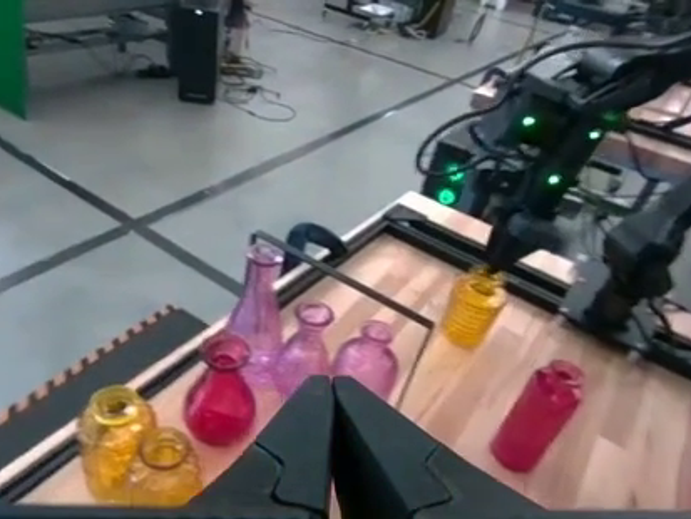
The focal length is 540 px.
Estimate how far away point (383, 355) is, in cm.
47.4
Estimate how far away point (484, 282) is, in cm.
70.4
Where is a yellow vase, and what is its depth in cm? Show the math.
Pixel: (166, 469)
Opposite edges: (131, 467), (199, 467)
Size in pixels = 199 - 131 = 68 px
Real size: about 4.8 cm
Distance from the camera = focal length * real size / size in pixels = 540 * 4.8 / 68 = 38.1 cm
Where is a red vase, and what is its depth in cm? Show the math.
Pixel: (221, 404)
Opposite edges: (220, 334), (220, 446)
Size in pixels = 446 - 334 = 112 px
Real size: about 10.3 cm
Distance from the camera = focal length * real size / size in pixels = 540 * 10.3 / 112 = 49.7 cm
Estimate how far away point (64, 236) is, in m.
2.23
